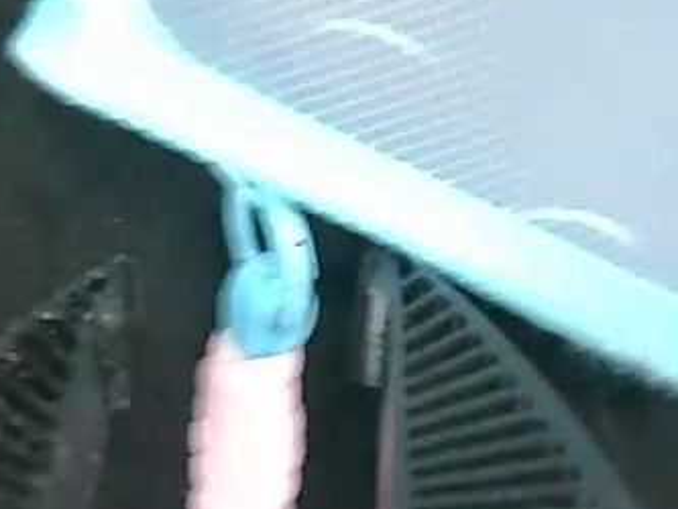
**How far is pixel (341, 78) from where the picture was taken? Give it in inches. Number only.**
5.6

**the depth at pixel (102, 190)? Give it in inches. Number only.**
5.6

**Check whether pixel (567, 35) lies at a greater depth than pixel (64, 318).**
Yep

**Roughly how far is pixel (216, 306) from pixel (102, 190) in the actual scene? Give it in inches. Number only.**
1.0

